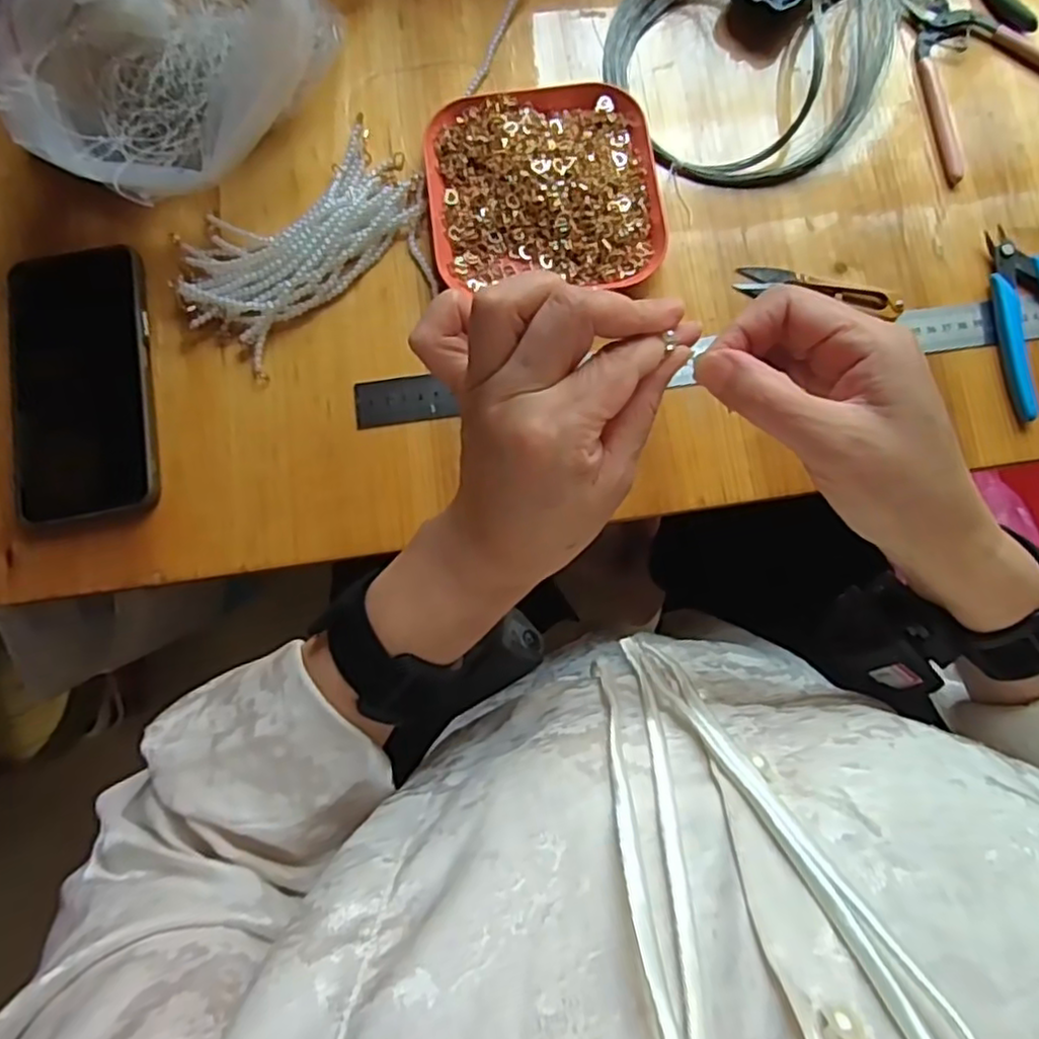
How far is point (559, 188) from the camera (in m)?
0.431
